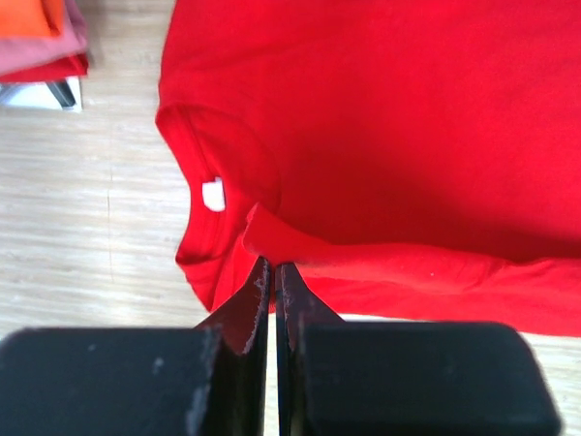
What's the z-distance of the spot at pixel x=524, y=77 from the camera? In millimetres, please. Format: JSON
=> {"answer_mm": 270}
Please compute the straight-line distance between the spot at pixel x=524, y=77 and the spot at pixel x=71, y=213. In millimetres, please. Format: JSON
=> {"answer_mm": 407}
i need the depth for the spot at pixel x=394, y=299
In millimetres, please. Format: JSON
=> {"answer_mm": 333}
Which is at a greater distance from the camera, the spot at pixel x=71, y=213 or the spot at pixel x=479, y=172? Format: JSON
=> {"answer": "spot at pixel x=71, y=213"}
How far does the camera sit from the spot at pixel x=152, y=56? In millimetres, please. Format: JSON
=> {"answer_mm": 299}
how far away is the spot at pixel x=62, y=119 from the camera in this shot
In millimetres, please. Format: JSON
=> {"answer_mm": 331}
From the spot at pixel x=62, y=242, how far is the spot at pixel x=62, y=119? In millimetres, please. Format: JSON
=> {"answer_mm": 129}
